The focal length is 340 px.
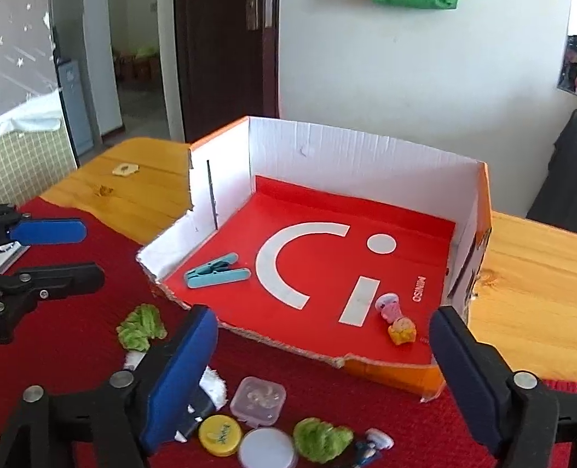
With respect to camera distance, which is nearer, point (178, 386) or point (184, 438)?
point (178, 386)

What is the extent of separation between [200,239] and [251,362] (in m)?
0.165

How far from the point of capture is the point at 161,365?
0.258 ft

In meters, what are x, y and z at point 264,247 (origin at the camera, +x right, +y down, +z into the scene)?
(-0.026, 0.014, 0.367)

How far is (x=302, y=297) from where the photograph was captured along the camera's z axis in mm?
309

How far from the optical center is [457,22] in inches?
37.38

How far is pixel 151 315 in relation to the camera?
0.267m

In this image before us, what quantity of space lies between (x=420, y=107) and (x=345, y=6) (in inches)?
20.54

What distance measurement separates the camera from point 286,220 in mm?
404

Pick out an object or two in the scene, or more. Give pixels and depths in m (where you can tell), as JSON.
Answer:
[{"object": "yellow cap", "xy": [220, 436], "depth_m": 0.198}, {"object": "wooden table", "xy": [559, 294], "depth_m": 0.292}, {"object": "small clear case", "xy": [258, 401]}, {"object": "white round lid", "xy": [267, 454], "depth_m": 0.189}, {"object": "blue peg", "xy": [217, 276], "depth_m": 0.312}, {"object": "red box", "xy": [483, 212]}]

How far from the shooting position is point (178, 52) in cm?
155.0

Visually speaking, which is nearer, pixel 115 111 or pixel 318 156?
pixel 318 156

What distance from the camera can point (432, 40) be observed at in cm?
104.3

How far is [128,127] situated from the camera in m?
2.740

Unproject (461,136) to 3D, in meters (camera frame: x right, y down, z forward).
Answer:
(0.700, -0.399, 1.211)

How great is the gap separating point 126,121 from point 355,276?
10.598 feet

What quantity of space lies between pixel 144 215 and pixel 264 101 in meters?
0.896

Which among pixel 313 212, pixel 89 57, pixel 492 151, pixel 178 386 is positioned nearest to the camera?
pixel 178 386
